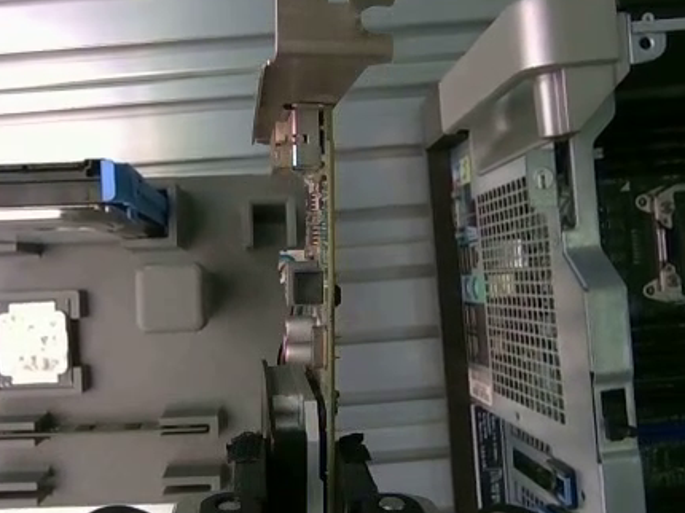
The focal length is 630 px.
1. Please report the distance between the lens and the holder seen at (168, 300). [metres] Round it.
About 0.26 metres.
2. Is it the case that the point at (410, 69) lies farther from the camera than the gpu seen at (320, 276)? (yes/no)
Yes.
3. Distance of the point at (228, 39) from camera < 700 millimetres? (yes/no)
Yes.
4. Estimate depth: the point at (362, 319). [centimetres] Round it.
About 41 centimetres.
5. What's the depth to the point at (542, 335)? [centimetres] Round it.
About 29 centimetres.
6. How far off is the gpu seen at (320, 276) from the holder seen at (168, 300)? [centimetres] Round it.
About 12 centimetres.
